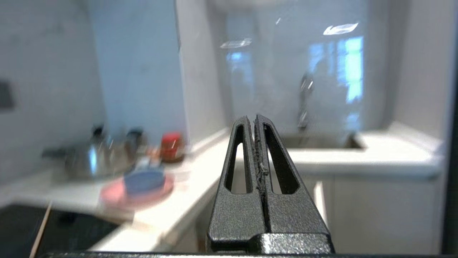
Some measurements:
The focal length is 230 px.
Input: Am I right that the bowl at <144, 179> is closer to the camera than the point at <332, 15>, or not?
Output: yep
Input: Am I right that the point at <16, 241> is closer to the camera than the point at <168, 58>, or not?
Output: yep
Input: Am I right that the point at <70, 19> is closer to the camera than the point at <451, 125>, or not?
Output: nope
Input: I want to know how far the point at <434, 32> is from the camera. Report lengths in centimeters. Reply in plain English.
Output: The camera is 81.1 centimetres from the point at <434, 32>.
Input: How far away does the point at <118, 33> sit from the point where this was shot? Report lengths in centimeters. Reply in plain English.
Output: Its depth is about 97.1 centimetres.
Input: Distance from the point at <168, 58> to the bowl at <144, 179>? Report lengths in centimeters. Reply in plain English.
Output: roughly 50.8 centimetres
